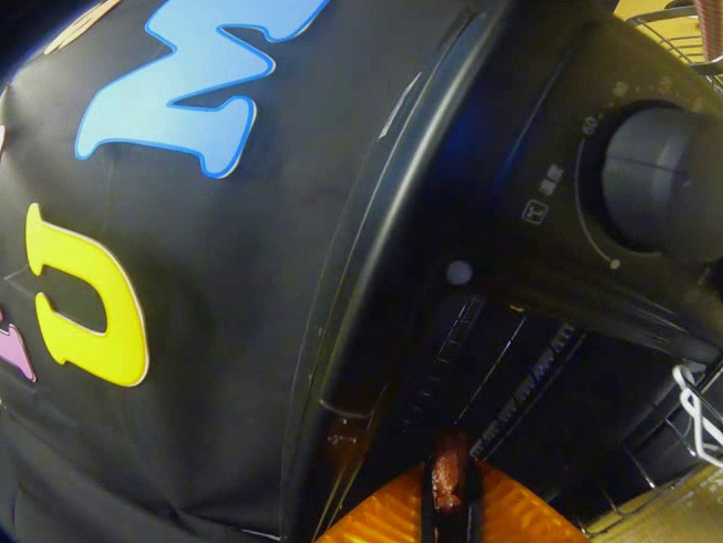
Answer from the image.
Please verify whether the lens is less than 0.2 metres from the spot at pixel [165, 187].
no

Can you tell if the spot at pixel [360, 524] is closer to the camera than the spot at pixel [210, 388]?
yes

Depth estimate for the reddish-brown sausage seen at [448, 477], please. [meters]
0.093

